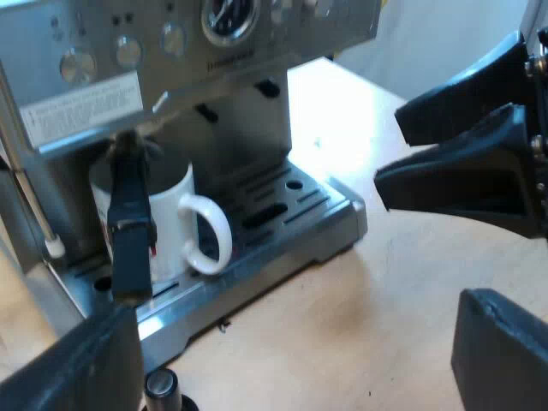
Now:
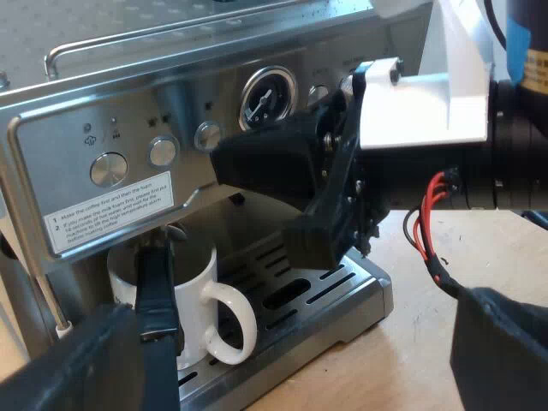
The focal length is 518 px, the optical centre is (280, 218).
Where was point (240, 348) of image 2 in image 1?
[217, 258]
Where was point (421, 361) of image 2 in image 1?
[392, 278]
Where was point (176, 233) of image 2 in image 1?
[154, 150]
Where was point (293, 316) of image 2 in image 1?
[270, 235]
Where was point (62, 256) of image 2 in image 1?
[39, 151]
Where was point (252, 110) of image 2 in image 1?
[215, 15]
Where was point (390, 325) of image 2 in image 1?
[363, 248]
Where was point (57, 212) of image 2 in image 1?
[32, 106]
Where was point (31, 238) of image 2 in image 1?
[8, 129]
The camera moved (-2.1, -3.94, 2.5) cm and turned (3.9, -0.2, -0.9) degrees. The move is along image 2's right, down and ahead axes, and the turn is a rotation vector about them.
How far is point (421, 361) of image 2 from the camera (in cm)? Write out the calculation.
In image 1: (392, 278)
Lens distortion: small
With the camera's turn undone = (392, 278) rotated by (-3.9, 0.2, 0.9) degrees = (394, 316)
Shift in y = 316 − 361 = -45 px
Pixels from centre = 316 − 218 = 98 px
Depth = (focal length × move down − pixels from centre × move ahead) ÷ shift = (518 × (-3.94) − 98 × 2.5) ÷ (-45) = (-2040.92 − 245) ÷ (-45) = -2285.92 ÷ (-45) = 50.8 cm
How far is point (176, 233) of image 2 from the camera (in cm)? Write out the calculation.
In image 1: (154, 150)
Lens distortion: small
With the camera's turn undone = (154, 150) rotated by (-3.9, 0.2, 0.9) degrees = (158, 184)
Shift in y = 184 − 233 = -49 px
Pixels from centre = 184 − 218 = -34 px
Depth = (focal length × move down − pixels from centre × move ahead) ÷ shift = (518 × (-3.94) − (-34) × 2.5) ÷ (-49) = (-2040.92 − (-85)) ÷ (-49) = -1955.92 ÷ (-49) = 39.9 cm
